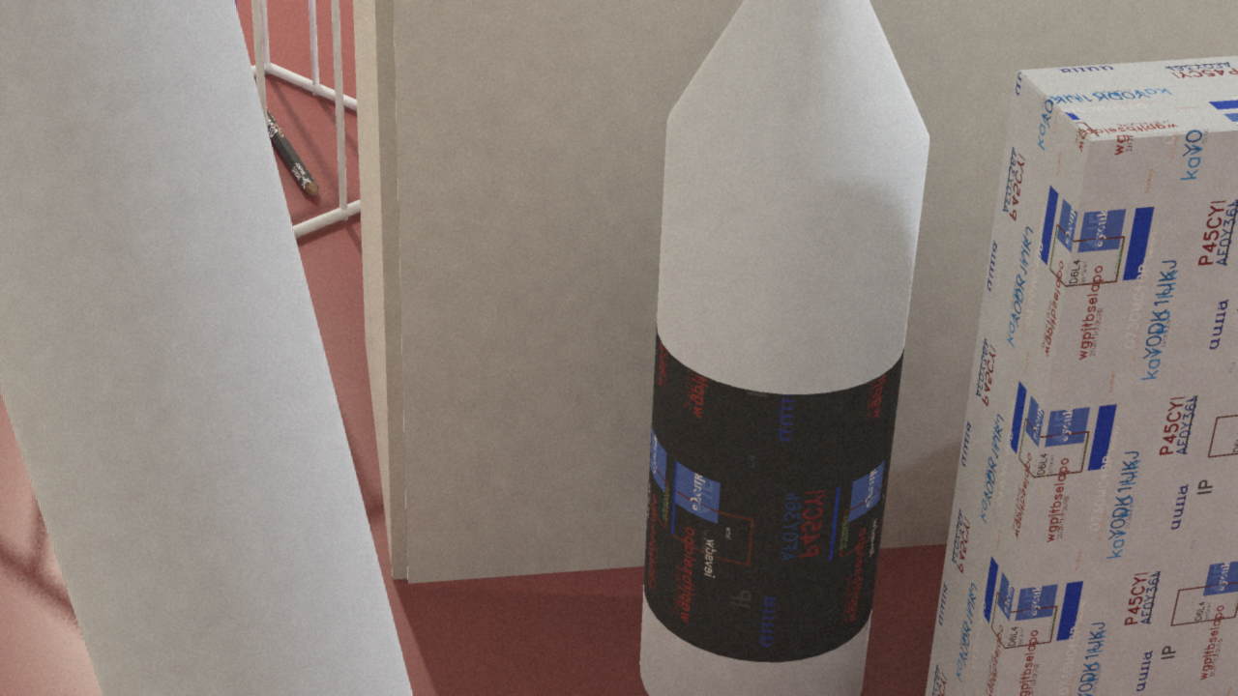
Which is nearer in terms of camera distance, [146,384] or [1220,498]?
[146,384]

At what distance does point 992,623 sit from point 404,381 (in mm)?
251

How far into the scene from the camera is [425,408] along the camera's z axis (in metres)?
0.78

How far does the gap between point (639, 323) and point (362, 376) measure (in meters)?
0.23

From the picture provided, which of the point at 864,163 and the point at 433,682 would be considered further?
the point at 433,682

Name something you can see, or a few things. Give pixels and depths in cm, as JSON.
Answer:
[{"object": "pencil", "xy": [291, 157], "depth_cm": 115.7}]

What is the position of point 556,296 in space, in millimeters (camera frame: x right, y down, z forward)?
(-24, -20, 763)

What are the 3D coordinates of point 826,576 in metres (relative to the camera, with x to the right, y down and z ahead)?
(0.074, 0.082, 0.707)

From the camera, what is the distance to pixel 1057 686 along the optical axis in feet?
2.16

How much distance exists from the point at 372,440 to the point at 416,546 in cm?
11.3

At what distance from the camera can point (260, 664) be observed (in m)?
0.40

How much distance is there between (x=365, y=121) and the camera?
2.754ft

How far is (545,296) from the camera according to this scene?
76.2cm

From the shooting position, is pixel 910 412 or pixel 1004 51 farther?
pixel 910 412

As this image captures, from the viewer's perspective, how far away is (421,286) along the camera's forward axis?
0.75m

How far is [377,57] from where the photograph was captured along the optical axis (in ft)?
2.31

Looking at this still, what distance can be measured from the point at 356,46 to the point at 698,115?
0.965 ft

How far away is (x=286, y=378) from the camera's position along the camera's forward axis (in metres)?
0.39
